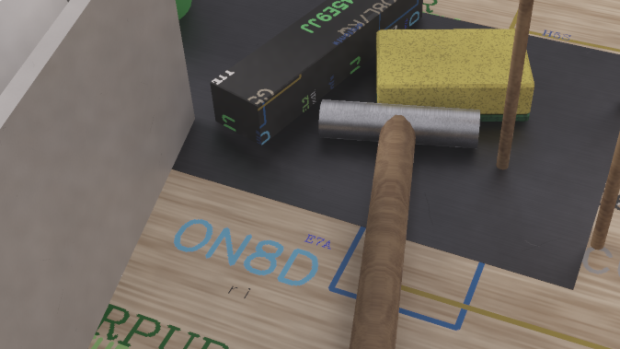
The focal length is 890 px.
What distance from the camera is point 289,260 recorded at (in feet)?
1.807

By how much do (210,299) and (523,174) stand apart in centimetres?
22.8

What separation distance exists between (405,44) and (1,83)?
0.292 m

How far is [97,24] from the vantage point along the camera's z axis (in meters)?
0.472

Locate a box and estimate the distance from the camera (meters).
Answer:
[315, 53], 0.644 meters

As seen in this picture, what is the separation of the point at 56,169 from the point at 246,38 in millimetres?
312

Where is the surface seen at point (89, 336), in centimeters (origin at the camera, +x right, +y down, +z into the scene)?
(-12.6, 9.2, 50.8)

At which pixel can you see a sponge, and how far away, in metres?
(450,70), 0.629 metres

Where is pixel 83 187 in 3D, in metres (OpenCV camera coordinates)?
(-0.122, 0.007, 0.477)

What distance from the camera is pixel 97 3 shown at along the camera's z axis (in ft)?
1.539

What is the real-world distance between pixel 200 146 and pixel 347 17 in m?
0.153

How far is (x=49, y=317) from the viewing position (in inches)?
17.90

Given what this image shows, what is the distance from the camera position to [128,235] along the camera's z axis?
21.63 inches

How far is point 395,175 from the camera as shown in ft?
1.853

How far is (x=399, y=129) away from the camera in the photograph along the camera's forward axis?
597 millimetres

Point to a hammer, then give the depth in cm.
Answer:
(387,222), 53.5 cm

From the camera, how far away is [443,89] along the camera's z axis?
0.619m
